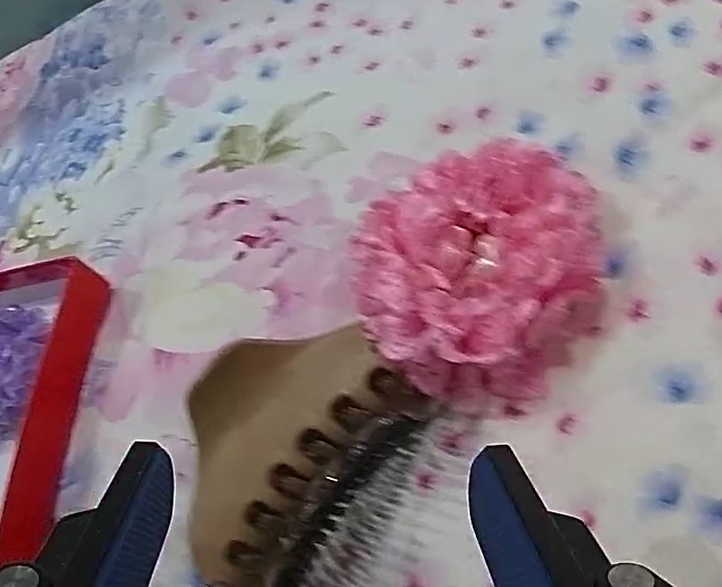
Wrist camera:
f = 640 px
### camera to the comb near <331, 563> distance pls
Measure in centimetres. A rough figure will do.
The camera is 20 centimetres from the comb near <331, 563>.

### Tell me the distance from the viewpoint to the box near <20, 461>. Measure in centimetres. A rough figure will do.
Depth: 24 centimetres.

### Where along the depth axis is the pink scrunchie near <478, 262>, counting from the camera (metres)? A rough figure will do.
The pink scrunchie near <478, 262> sits about 0.19 metres away.

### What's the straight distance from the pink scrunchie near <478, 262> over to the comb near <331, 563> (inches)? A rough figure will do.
About 4 inches, straight-line.

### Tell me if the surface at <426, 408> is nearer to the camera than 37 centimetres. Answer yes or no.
yes

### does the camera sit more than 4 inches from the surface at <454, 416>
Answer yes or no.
yes

